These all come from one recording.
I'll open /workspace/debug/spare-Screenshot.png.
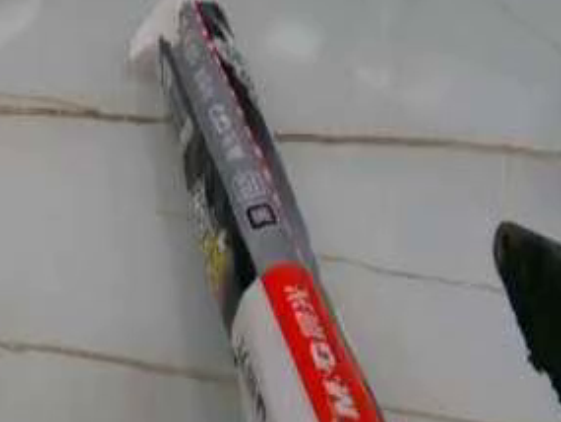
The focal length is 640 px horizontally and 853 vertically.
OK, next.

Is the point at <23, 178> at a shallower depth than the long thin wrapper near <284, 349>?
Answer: Nope.
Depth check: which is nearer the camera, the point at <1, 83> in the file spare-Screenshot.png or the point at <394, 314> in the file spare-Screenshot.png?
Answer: point at <394, 314> in the file spare-Screenshot.png
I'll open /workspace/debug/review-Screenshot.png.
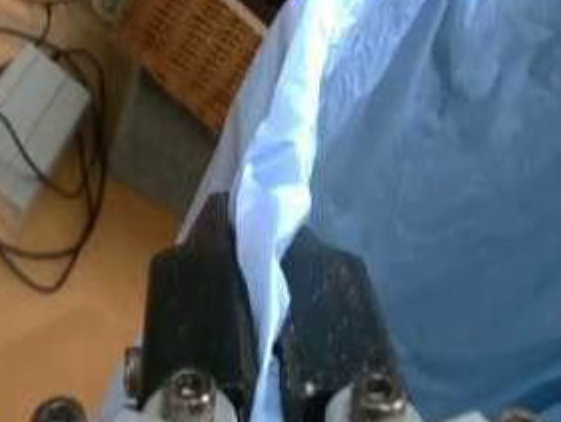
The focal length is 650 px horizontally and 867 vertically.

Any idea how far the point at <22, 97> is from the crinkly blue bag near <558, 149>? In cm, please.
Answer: 98.9
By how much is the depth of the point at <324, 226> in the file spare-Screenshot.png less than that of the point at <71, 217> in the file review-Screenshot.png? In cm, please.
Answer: 81.7
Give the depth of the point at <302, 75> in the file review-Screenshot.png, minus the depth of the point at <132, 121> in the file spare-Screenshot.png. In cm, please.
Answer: -13.0
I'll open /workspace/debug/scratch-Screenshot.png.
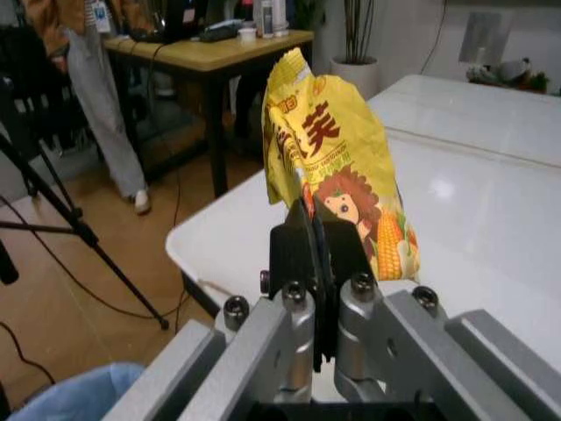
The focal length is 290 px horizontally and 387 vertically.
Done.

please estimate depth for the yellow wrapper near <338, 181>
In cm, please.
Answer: 14.4
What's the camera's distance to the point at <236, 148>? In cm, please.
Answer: 233.8
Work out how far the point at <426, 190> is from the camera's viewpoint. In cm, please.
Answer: 38.1
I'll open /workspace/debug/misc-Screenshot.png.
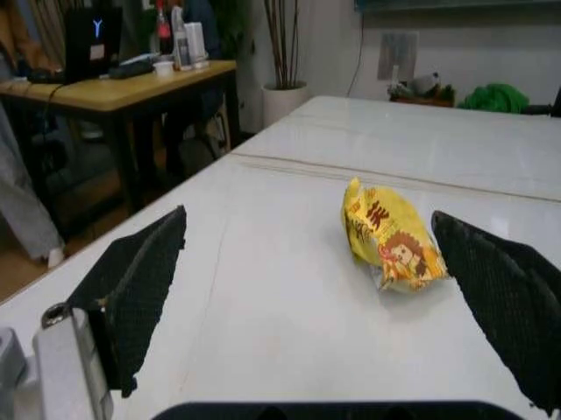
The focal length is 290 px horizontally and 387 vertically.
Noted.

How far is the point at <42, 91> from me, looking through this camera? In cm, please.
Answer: 123.3
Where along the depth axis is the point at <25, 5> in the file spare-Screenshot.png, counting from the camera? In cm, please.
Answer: 30.4
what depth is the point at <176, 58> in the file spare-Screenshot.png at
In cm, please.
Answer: 22.7
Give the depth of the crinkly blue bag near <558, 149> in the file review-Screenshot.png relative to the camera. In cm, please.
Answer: 19.7
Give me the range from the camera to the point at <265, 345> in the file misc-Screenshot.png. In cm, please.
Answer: 21.9
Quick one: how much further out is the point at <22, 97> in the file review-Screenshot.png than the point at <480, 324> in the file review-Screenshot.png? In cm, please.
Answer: 81.1
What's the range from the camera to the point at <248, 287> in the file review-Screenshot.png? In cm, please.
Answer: 11.0
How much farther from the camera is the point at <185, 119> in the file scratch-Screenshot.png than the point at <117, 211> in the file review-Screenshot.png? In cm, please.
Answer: 185.3
